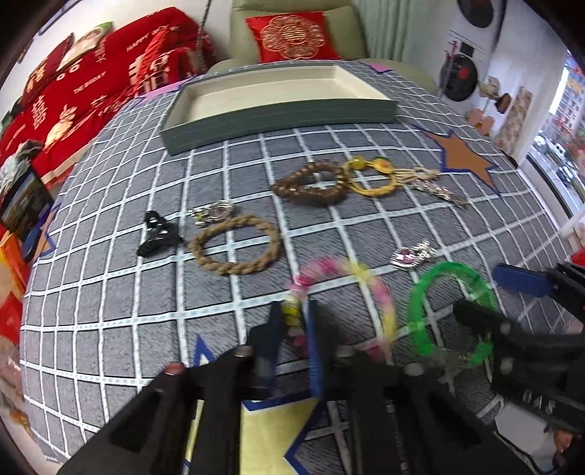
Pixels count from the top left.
Need depth of the spot at (457, 94) from the camera. Use a full sentence.

From the look of it, the spot at (457, 94) is 123.5cm from the camera.

Need depth of the spot at (119, 154) from the camera. Use a full sentence.

From the look of it, the spot at (119, 154) is 23.4cm from the camera.

Need depth of the spot at (138, 136) from the camera. Use a full sentence.

From the look of it, the spot at (138, 136) is 25.5cm from the camera.

Need depth of the spot at (454, 133) from the camera. Use a full sentence.

From the look of it, the spot at (454, 133) is 26.0cm from the camera.

Need depth of the spot at (476, 286) from the camera. Use a full sentence.

From the look of it, the spot at (476, 286) is 12.6cm from the camera.

Need depth of the spot at (140, 234) from the camera. Use a full sentence.

From the look of it, the spot at (140, 234) is 15.9cm from the camera.

how far is the spot at (454, 133) from the spot at (278, 428) in real life
Use a full sentence.

The segment joining the spot at (278, 428) and the spot at (454, 133) has a length of 42.4cm.

